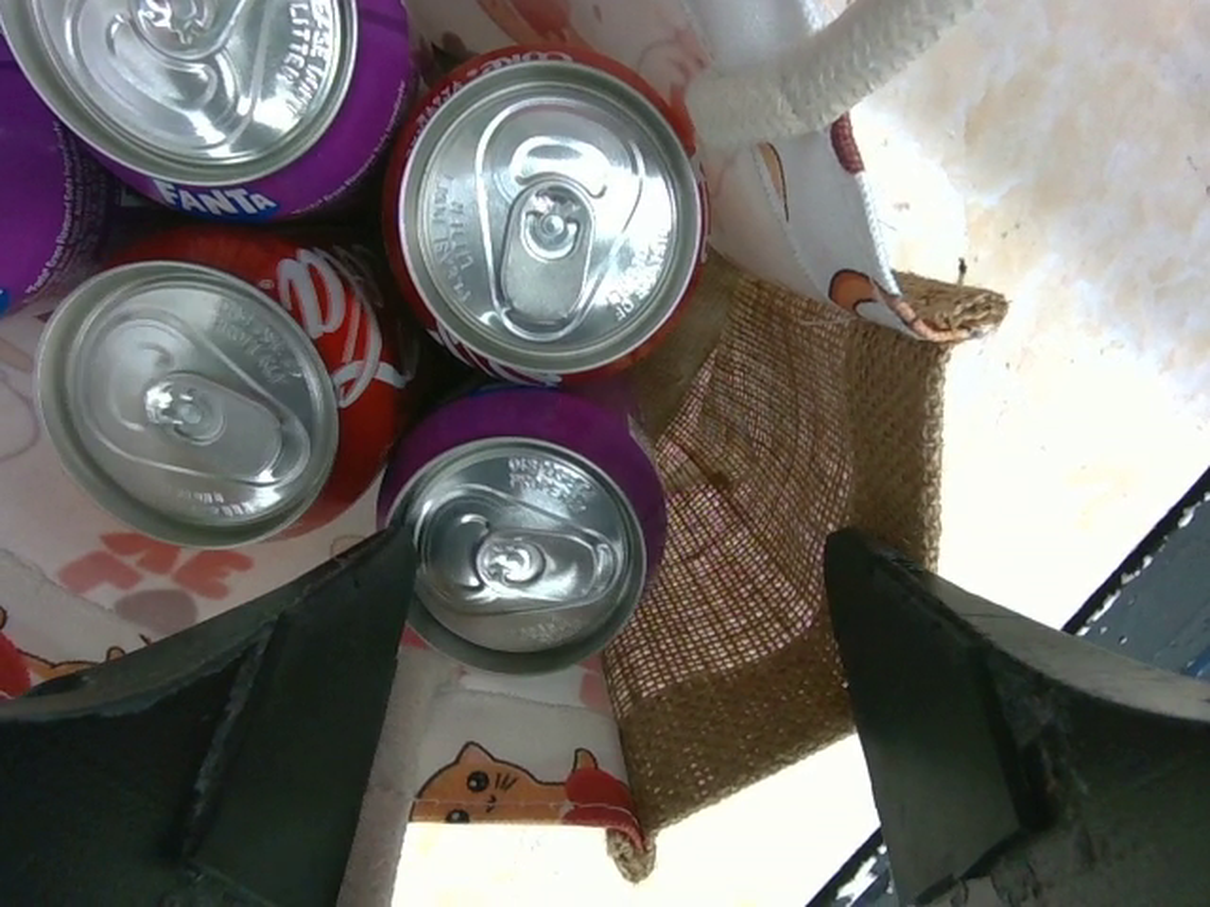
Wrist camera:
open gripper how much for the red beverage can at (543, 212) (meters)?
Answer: 0.055 meters
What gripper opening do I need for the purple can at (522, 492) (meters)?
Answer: 0.047 meters
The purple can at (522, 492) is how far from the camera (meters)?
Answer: 0.129 meters
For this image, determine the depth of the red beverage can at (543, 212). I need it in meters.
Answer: 0.122 meters
